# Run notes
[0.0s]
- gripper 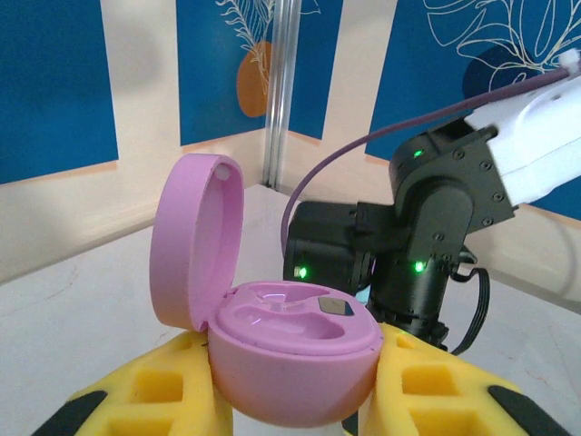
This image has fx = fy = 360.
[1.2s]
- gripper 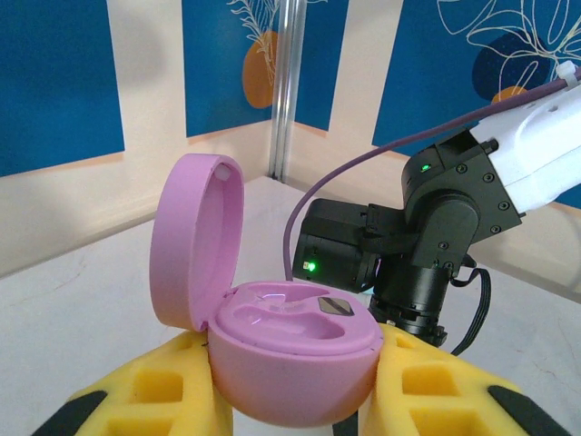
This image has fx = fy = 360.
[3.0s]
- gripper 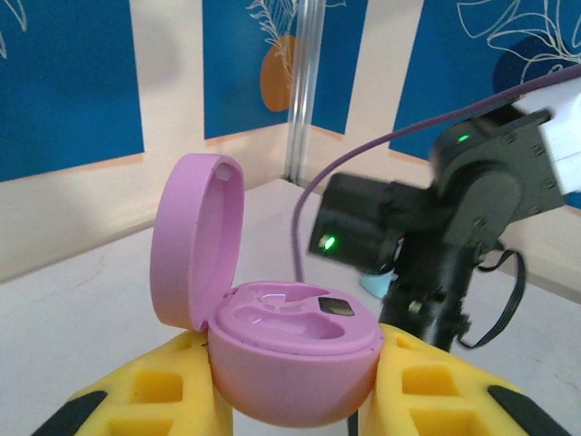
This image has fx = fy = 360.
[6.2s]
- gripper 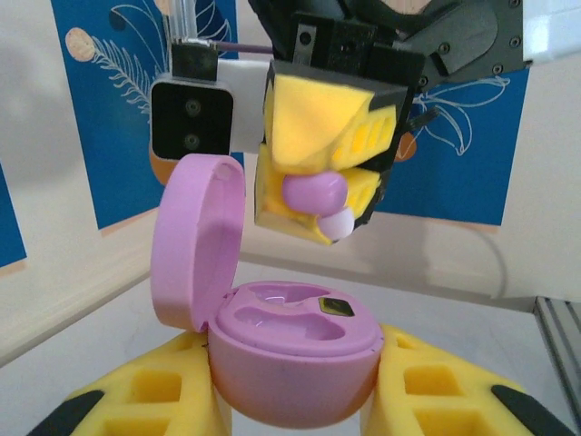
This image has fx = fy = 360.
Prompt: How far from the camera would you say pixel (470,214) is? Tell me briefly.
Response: 650 mm, roughly.

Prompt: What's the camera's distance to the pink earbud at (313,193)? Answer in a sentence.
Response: The depth is 108 mm.

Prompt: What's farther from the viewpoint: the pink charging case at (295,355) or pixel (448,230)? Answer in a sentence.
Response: That's pixel (448,230).

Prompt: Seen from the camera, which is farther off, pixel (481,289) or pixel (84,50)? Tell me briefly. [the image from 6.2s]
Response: Pixel (481,289).

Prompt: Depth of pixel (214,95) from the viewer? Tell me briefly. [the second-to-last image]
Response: Roughly 667 mm.

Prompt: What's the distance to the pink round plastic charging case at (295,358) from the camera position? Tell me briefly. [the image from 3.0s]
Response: Estimated at 62 mm.

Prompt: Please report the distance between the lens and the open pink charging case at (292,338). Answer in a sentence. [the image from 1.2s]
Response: I'd say 68 mm.

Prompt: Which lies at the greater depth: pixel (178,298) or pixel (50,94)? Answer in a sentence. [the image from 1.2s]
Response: Pixel (50,94) is deeper.

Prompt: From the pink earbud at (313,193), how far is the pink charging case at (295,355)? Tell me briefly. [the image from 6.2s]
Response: Close to 55 mm.

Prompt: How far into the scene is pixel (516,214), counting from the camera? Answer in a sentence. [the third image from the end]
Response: Its depth is about 227 mm.

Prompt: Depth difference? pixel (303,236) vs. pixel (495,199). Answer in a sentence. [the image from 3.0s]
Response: Pixel (303,236) is 447 mm farther back.

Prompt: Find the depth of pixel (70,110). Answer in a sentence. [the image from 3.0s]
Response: I'd estimate 489 mm.

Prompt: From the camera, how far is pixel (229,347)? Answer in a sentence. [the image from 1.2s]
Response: I'd say 67 mm.

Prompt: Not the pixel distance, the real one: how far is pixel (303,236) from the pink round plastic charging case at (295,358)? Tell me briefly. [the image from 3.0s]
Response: Estimated: 595 mm.

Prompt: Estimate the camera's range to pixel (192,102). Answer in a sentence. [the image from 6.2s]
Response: It's about 180 mm away.

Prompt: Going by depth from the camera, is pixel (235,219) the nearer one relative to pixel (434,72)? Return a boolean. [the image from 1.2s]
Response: True

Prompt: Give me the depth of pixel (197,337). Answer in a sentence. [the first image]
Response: It's 81 mm away.

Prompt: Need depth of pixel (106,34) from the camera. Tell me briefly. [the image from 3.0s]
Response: 489 mm or so.

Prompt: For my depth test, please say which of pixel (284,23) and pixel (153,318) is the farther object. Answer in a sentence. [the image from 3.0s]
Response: Pixel (284,23) is further.

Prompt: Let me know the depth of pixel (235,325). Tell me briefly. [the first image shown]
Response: Depth: 72 mm.

